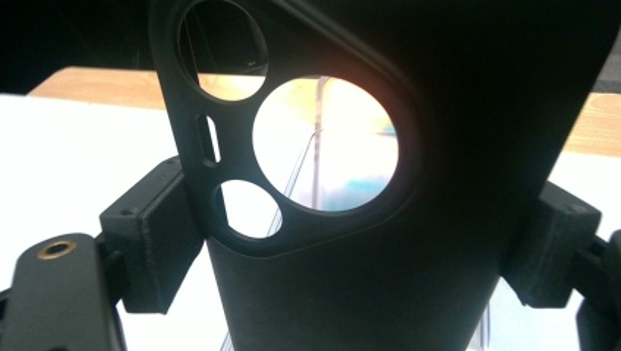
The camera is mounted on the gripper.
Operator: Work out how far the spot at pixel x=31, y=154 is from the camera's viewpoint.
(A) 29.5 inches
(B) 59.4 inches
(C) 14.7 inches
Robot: C
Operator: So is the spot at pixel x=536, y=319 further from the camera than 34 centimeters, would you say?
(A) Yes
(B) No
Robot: B
